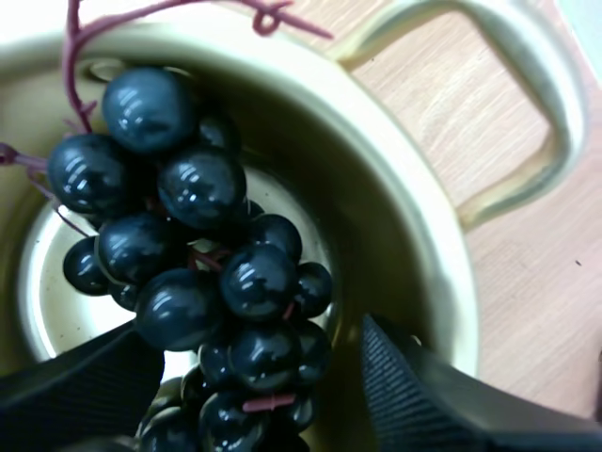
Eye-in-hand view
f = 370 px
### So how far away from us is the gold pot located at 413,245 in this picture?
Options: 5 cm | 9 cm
9 cm

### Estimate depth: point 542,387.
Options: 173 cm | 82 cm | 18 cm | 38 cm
18 cm

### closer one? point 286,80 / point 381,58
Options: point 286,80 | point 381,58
point 286,80

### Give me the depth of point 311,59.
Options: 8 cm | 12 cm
8 cm

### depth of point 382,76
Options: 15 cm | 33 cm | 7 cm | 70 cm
15 cm

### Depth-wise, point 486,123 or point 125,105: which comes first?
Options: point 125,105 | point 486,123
point 125,105

